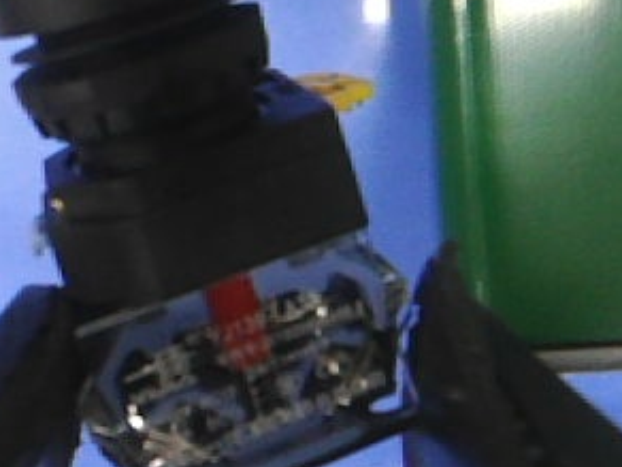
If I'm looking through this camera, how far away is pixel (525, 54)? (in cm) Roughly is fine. 19 cm.
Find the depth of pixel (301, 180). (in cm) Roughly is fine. 11 cm.
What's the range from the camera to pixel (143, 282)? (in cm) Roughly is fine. 11 cm.
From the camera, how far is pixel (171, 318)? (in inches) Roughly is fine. 5 in.
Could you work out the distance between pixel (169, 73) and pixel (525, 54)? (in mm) 105 mm.
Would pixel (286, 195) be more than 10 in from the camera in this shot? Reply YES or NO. NO.
